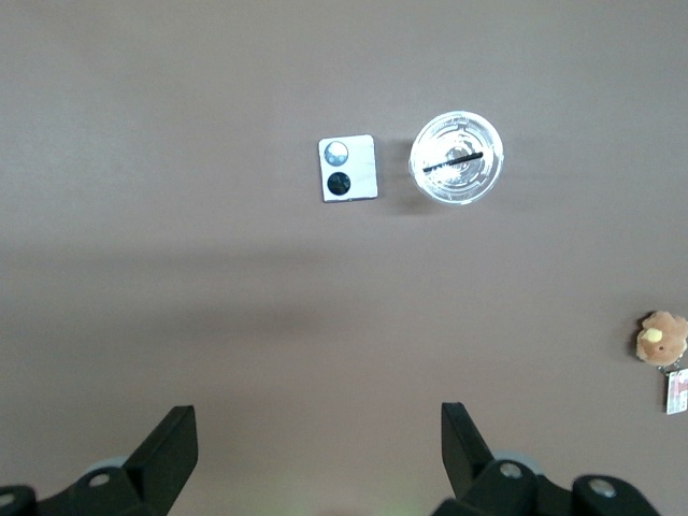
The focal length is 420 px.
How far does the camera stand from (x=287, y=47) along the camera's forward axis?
552 mm

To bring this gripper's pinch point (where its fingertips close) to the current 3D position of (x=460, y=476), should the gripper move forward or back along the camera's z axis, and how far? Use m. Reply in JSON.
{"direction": "back", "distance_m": 0.037}

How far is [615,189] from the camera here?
1.898 ft

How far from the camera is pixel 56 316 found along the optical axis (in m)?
0.618

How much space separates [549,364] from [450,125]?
0.402 m

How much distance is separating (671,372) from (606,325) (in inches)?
5.03

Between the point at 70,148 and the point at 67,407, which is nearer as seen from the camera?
the point at 70,148

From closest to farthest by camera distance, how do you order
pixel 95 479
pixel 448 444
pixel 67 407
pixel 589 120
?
pixel 95 479, pixel 448 444, pixel 589 120, pixel 67 407

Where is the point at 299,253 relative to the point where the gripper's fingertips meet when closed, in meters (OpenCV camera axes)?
(-0.057, -0.069, 0.434)

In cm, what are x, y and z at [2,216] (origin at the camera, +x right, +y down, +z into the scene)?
(-49.5, -6.2, 59.3)

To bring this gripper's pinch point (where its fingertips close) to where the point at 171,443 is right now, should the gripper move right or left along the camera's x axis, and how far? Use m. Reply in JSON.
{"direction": "left", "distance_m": 0.043}

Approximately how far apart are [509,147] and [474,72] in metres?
0.111

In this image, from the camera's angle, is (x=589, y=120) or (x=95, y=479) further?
(x=589, y=120)

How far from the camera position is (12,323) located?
62.0 centimetres

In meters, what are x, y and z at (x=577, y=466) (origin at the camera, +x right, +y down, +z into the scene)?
(0.364, 0.325, 0.649)

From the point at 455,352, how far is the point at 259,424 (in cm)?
32.0

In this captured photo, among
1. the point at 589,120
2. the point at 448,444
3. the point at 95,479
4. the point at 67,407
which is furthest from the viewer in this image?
the point at 67,407

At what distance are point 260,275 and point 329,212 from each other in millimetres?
136

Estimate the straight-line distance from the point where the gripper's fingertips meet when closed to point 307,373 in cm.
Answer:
48.0

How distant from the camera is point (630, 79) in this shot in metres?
0.554

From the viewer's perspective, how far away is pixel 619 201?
1.906 ft

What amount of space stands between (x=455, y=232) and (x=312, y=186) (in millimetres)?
212

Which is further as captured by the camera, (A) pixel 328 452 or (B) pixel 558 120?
(A) pixel 328 452

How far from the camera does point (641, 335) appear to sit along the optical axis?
1.972 feet

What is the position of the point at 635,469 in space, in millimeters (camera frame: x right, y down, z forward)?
(455, 330, 649)

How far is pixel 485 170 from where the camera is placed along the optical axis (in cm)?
44.7

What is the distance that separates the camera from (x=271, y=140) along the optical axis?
1.879 ft
